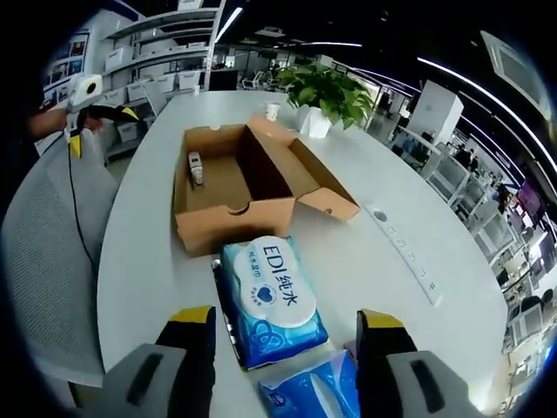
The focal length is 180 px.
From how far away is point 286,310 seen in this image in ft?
0.527

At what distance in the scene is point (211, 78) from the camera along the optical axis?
1.824m

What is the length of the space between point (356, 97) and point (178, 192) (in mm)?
619

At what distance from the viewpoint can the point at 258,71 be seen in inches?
157.56

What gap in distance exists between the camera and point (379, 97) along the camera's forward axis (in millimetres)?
4450

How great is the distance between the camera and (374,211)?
0.418 meters

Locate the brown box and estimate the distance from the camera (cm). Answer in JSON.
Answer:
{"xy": [244, 183], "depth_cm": 37.9}

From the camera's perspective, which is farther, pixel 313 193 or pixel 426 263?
pixel 426 263

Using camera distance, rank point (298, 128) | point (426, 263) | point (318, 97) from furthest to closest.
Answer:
1. point (298, 128)
2. point (318, 97)
3. point (426, 263)

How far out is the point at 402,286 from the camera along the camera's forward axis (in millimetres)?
285

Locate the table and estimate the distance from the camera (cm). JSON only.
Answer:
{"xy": [139, 261], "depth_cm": 21.3}

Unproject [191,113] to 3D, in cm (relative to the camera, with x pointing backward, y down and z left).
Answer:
(-67.5, -53.4, 45.4)

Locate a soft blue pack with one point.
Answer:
(313,392)

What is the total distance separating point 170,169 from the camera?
368mm

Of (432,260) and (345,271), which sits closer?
(345,271)

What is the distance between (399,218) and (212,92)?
1561 millimetres

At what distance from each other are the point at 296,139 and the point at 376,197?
27.9 cm

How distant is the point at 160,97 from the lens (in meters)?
0.772

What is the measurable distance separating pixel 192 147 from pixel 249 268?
35.6 cm

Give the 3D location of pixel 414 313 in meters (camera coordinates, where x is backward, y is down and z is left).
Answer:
(-0.247, 0.162, -0.234)
